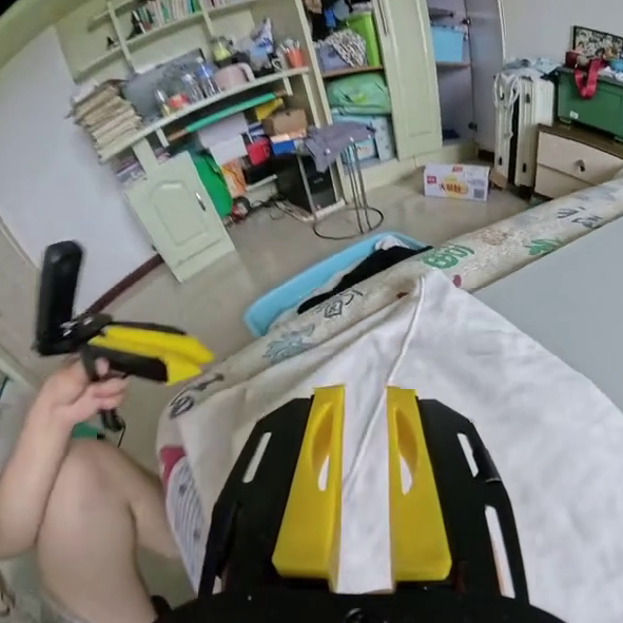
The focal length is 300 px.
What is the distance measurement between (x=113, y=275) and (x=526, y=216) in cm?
345.8

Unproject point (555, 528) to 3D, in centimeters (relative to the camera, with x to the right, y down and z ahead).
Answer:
(23.4, 19.8, 16.7)

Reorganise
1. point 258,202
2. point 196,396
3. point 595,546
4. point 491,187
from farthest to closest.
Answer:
1. point 258,202
2. point 491,187
3. point 196,396
4. point 595,546

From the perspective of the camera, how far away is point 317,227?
8.246ft

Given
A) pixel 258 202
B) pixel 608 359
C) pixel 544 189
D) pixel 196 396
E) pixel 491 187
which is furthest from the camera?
pixel 258 202

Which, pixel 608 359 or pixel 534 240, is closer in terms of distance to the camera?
pixel 608 359

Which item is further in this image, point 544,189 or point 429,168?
point 429,168

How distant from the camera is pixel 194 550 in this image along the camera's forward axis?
0.305 meters

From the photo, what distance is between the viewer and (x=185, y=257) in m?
2.523

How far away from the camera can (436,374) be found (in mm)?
353

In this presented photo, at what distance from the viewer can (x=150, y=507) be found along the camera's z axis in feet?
1.513

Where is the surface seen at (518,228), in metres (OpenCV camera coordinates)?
(0.518, -0.252, 0.662)

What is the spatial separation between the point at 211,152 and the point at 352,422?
281.0 centimetres

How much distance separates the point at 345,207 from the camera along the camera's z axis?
8.755 feet

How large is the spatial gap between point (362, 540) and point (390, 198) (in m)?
2.711

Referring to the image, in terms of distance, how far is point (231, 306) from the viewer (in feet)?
6.769

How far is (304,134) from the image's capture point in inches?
93.17

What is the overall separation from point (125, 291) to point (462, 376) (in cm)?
351.8

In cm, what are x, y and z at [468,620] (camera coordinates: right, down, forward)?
(2.6, 5.3, 2.7)

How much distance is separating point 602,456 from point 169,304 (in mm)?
2709

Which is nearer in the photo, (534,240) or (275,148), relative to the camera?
(534,240)

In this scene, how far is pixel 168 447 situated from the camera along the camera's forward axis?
441 millimetres

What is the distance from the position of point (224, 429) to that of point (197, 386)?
0.137 m
